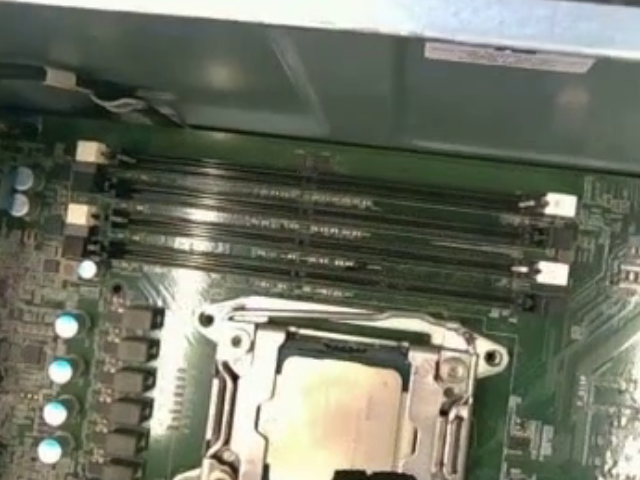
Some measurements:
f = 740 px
From where the picture was taken, the cpu at (332, 410) is about 236 mm away.
Measured in 3D, the distance from the surface at (12, 156) to the cpu at (332, 410) is 142 mm.
Between the surface at (435, 445) and the surface at (121, 303), the distance is 114 mm.
The depth of the surface at (286, 138) is 239 mm.
As far as I can tell, the surface at (12, 156) is 258 mm from the camera.
The surface at (435, 445) sits 234 mm from the camera.
Measured from the camera, the surface at (368, 228) is 243 mm away.
